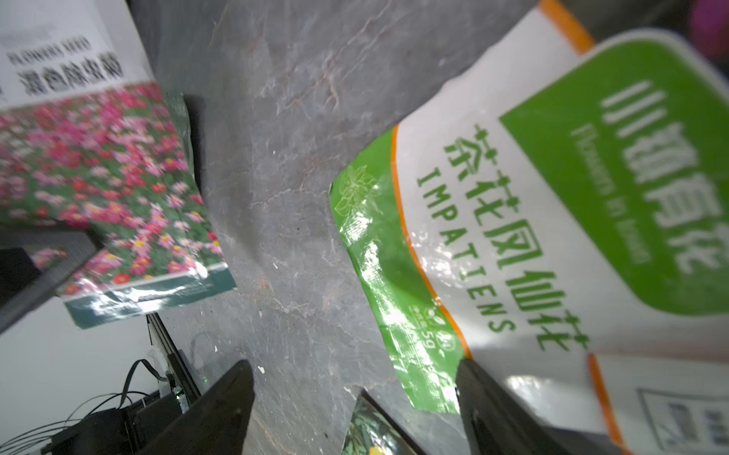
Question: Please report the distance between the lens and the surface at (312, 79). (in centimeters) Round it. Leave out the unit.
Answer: 13

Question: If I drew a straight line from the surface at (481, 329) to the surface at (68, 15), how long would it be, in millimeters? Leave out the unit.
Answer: 227

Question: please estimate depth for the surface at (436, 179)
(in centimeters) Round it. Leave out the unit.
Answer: 8

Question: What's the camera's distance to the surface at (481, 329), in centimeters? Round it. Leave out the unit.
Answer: 9

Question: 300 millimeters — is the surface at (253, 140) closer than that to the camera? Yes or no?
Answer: Yes

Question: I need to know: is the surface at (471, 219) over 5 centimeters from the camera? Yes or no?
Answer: Yes

